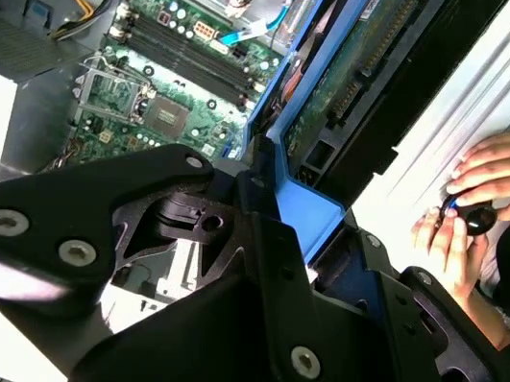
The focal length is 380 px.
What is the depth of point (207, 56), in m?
0.392
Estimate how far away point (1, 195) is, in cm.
7.0
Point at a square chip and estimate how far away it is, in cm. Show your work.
Pixel: (166, 118)
Edge pixels: (150, 108), (183, 125)
Span in pixels = sqrt((183 - 150)^2 + (125 - 108)^2) = 37 px
Physical span ≈ 4.0 cm
Distance from the camera = focal length * physical span / span in pixels = 380 * 4.0 / 37 = 41.1 cm
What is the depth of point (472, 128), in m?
0.462
